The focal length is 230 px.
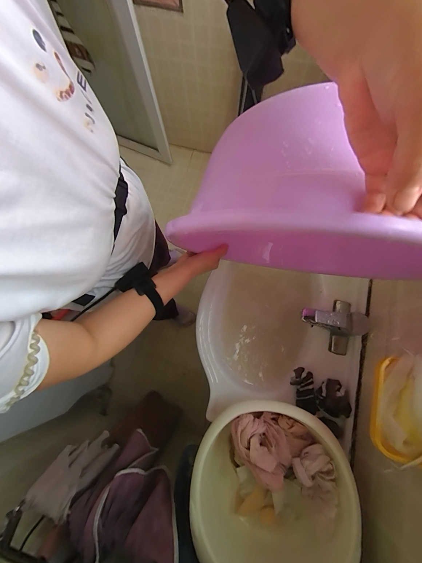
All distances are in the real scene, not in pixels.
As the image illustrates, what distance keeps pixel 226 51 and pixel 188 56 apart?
7.54 inches

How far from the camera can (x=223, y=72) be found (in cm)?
109.6

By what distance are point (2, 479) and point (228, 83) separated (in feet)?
5.524

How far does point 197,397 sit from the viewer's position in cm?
114.3

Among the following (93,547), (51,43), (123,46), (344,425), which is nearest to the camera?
(51,43)

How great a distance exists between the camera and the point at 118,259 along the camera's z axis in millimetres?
409

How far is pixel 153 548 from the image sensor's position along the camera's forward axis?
0.391 m

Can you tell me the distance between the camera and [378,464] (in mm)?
414

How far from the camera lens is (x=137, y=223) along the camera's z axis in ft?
1.378

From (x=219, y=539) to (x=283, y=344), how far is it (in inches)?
15.29

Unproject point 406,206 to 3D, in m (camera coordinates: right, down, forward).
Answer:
(0.122, -0.047, 0.142)

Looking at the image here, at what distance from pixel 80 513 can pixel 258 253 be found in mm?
619

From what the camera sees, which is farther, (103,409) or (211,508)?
(103,409)

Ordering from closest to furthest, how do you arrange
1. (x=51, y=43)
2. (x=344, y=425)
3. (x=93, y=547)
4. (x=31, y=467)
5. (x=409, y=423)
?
(x=51, y=43)
(x=409, y=423)
(x=93, y=547)
(x=344, y=425)
(x=31, y=467)

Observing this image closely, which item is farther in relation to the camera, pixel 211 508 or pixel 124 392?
pixel 124 392

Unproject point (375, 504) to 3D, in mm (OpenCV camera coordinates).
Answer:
(286, 386, 395)

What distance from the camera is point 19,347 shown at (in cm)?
22.9

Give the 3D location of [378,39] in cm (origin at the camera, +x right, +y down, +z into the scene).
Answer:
(9.4, -13.6, 12.9)

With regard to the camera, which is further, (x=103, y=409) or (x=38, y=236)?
(x=103, y=409)

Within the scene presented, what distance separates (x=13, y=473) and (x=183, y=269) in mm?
700

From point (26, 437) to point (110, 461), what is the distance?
408 millimetres

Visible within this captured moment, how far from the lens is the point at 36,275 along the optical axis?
0.697 feet

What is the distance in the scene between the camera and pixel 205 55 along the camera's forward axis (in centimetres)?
106.2
